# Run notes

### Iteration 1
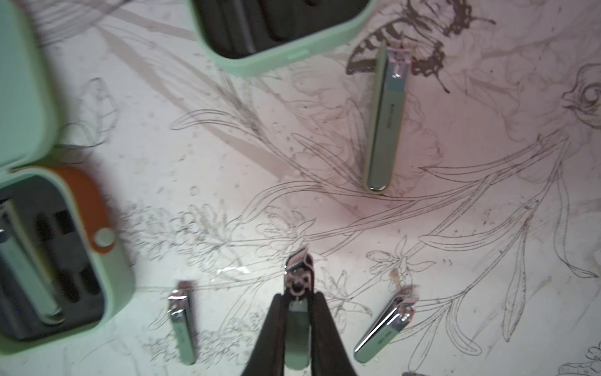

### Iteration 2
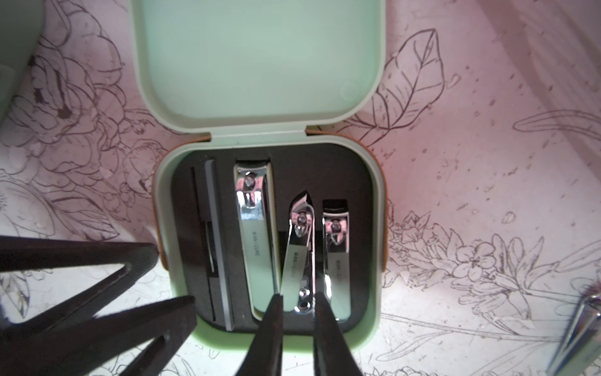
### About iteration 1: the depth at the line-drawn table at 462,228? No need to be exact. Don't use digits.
Fifteen centimetres

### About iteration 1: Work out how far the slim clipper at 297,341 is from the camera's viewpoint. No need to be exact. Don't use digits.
Nine centimetres

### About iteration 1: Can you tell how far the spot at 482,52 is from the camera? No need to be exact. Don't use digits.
Thirteen centimetres

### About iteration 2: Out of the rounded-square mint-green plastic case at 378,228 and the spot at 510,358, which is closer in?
The rounded-square mint-green plastic case at 378,228

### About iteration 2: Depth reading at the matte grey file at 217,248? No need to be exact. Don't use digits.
Eleven centimetres

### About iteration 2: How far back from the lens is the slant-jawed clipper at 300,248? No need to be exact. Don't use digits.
Eleven centimetres

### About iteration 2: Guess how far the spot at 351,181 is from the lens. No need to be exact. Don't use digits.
Ten centimetres

